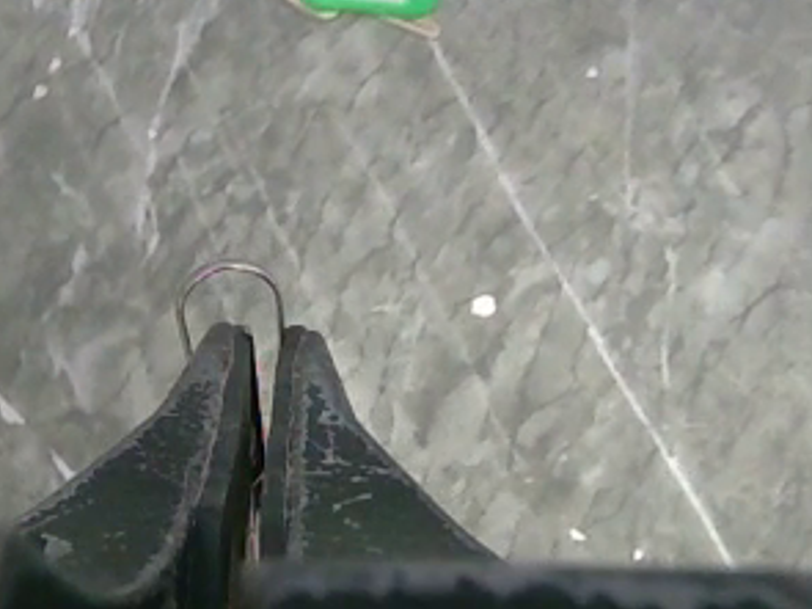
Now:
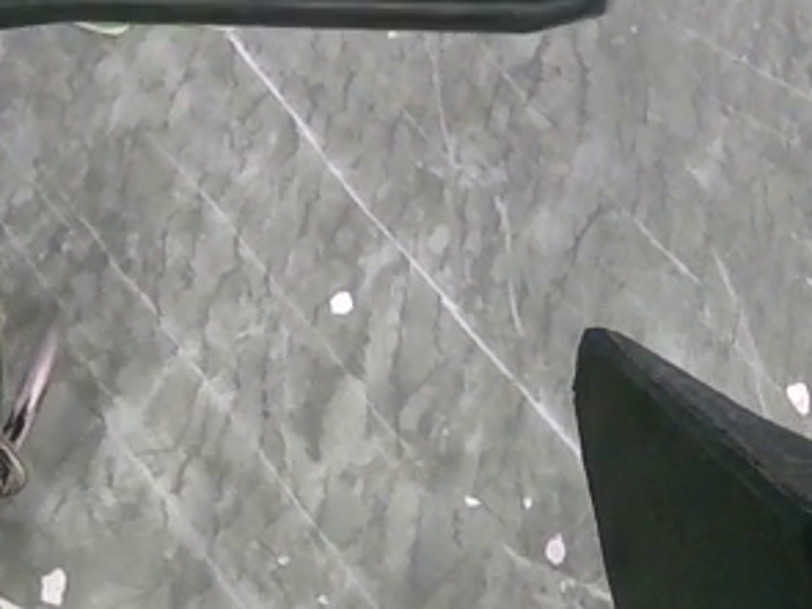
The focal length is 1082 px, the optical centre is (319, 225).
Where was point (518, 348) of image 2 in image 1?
[661, 397]
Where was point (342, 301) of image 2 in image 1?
[485, 304]
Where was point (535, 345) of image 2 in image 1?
[680, 400]
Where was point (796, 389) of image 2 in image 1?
out of view
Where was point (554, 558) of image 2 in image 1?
out of view
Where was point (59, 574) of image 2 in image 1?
hidden
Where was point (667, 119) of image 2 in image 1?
out of view
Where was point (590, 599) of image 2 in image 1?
out of view
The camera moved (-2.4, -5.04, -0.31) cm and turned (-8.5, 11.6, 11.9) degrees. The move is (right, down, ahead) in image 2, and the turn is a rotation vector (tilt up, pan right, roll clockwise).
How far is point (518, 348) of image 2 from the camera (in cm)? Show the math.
Match in image 1: (661, 397)
Lens distortion: small
With the camera's turn undone = (661, 397) rotated by (8.5, -11.6, -11.9) degrees = (441, 184)
Shift in y = 184 - 348 = -164 px
Pixels from centre = 184 - 225 = -41 px
Depth = (focal length * move down - pixels from centre * move ahead) / shift = (1082 * (-5.04) - (-41) * (-0.31)) / (-164) = (-5453.28 - 12.71) / (-164) = -5465.99 / (-164) = 33.3 cm
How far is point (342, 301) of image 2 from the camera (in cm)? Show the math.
Match in image 1: (485, 304)
Lens distortion: small
With the camera's turn undone = (485, 304) rotated by (8.5, -11.6, -11.9) degrees = (262, 131)
Shift in y = 131 - 301 = -170 px
Pixels from centre = 131 - 225 = -94 px
Depth = (focal length * move down - pixels from centre * move ahead) / shift = (1082 * (-5.04) - (-94) * (-0.31)) / (-170) = (-5453.28 - 29.14) / (-170) = -5482.42 / (-170) = 32.2 cm
